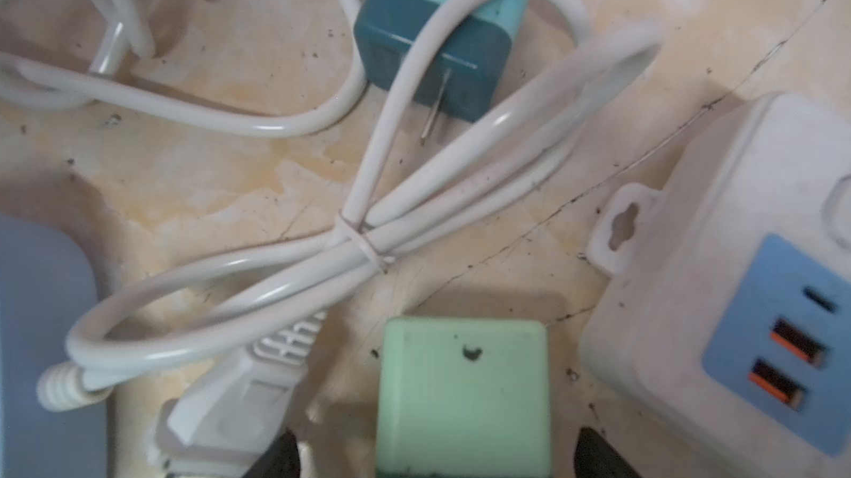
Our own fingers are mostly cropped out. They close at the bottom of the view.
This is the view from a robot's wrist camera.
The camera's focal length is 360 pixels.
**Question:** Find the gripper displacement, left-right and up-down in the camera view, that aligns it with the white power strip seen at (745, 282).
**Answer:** right: 7 cm, up: 5 cm

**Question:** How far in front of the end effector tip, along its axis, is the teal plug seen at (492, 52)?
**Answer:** about 4 cm

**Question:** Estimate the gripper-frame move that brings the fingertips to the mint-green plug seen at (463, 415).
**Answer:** right: 1 cm, up: 2 cm, back: 0 cm

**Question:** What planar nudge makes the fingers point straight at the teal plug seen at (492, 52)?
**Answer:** right: 2 cm, up: 9 cm

